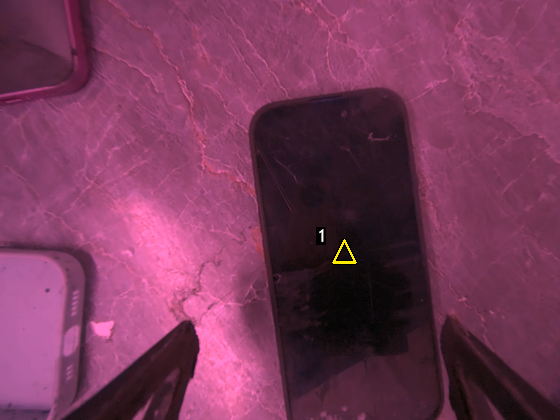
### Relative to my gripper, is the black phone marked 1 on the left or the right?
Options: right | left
right

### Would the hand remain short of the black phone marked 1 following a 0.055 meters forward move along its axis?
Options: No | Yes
No

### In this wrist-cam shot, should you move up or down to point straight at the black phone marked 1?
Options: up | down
up

